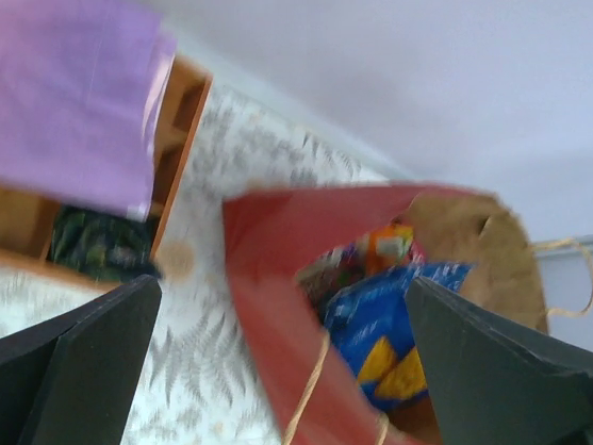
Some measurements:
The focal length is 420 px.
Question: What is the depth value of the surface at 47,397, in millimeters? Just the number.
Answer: 79

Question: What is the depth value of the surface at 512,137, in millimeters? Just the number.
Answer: 589

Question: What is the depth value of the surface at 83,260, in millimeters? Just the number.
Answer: 338

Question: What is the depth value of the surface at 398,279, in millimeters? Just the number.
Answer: 358

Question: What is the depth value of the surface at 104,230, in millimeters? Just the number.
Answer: 348

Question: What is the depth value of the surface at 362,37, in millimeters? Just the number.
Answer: 464

